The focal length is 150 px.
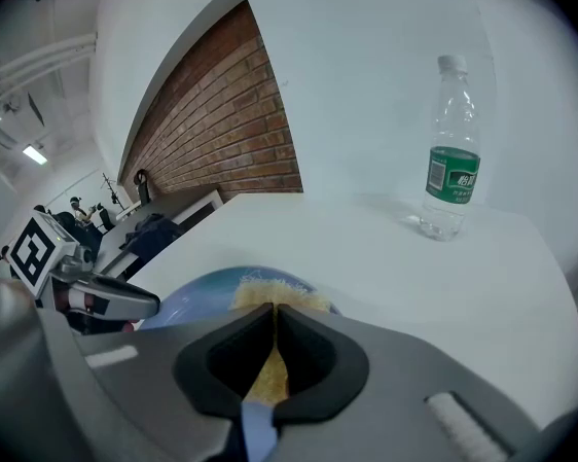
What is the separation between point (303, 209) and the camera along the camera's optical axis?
13.54 inches

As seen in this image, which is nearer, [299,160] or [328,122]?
[328,122]

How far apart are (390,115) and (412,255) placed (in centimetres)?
23.3

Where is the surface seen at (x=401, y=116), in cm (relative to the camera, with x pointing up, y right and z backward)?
(19.3, 19.7, -19.9)

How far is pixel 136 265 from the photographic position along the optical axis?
1.728 feet

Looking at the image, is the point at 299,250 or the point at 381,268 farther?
the point at 299,250

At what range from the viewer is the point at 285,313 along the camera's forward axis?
9.4 centimetres

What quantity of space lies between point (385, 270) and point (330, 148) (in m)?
0.26

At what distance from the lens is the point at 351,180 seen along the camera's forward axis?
1.051 ft

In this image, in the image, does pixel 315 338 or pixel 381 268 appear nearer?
pixel 315 338

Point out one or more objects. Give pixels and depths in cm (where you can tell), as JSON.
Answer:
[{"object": "plate", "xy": [195, 292], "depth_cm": 17.8}, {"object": "sponge", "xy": [272, 298], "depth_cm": 11.6}, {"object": "bottle", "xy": [452, 177]}]

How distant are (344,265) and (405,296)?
0.277 feet

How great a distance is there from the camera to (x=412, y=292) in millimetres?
145

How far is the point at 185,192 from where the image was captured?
947mm

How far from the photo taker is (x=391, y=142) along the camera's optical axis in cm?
23.5

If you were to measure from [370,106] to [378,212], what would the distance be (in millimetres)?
193

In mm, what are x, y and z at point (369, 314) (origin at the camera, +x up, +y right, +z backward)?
(-88, 86, -145)

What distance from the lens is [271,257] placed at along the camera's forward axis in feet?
0.81
